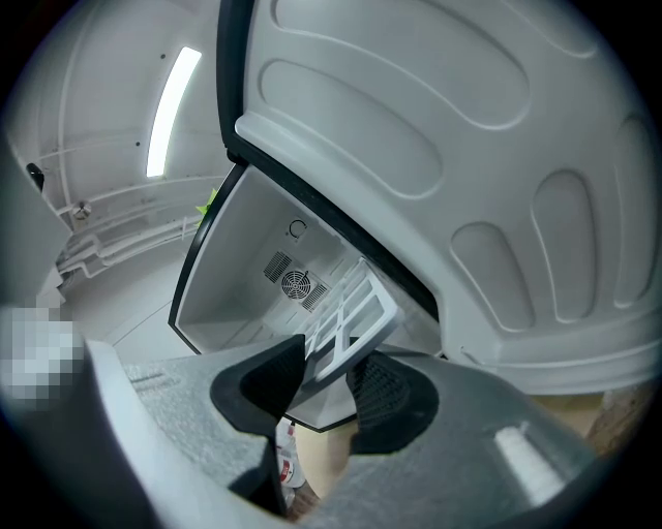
Prompt: Can I get the width of the fan grille seen at (x=295, y=283)? Report lengths in cm. Number only.
Response: 8.4

